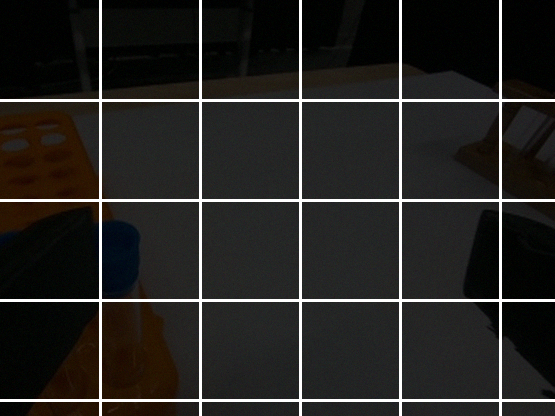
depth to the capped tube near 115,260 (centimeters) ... 9.6
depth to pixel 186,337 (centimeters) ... 20.6
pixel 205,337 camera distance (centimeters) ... 20.8
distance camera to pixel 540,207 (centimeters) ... 36.3
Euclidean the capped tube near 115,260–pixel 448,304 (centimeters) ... 23.2
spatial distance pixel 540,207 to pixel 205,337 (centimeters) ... 32.8
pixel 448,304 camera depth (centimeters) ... 26.0
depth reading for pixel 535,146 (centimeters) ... 40.3
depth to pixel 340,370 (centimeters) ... 20.9
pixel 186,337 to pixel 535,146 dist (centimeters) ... 39.3
